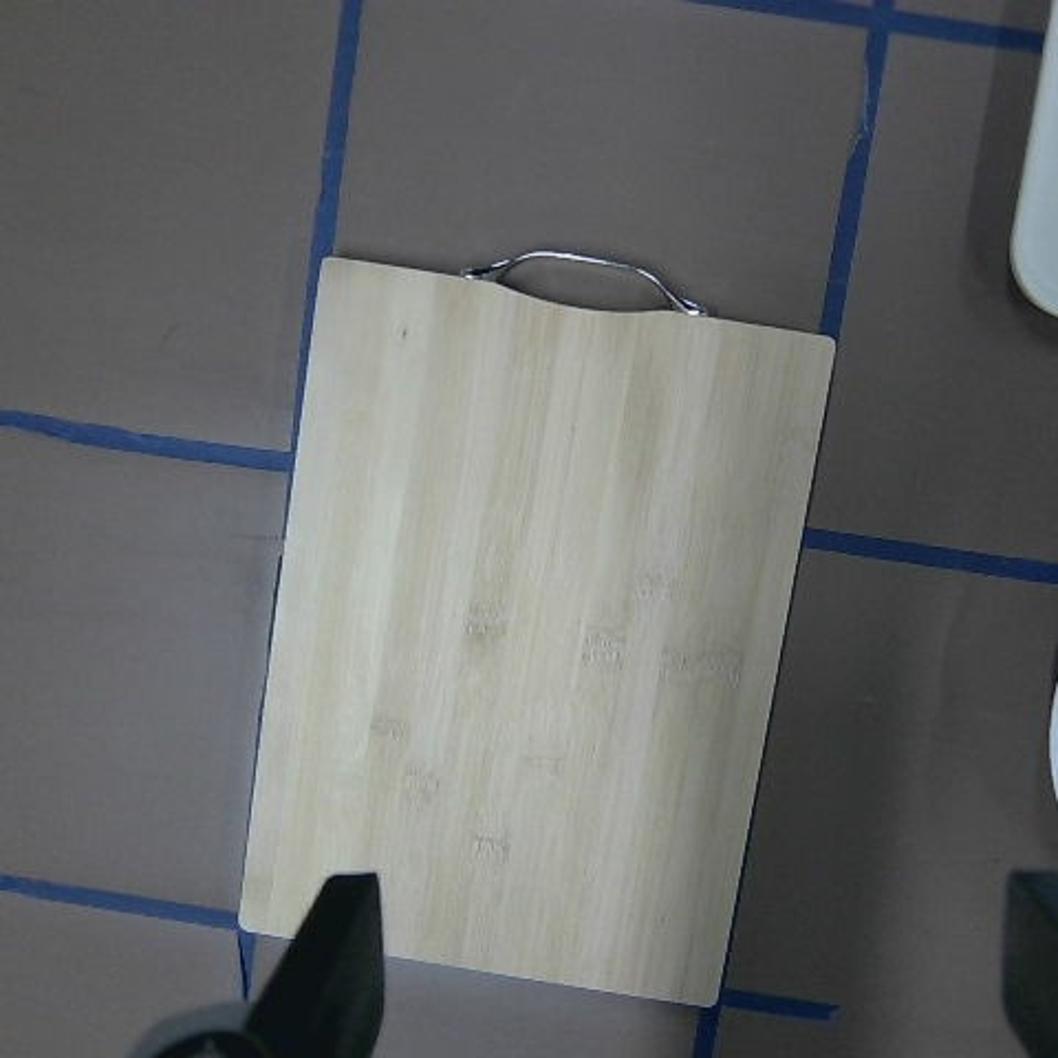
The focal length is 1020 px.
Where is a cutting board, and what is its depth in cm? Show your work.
Location: (547, 497)
Edges: (471, 966), (578, 309)
Apparent size = √((578 − 471)² + (966 − 309)²) = 666 px
True size ≈ 32.7 cm
Distance from the camera = focal length × true size ÷ apparent size = 1020 × 32.7 ÷ 666 = 50.1 cm
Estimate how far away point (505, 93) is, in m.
0.475
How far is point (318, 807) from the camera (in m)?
0.505
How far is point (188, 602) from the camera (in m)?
0.506
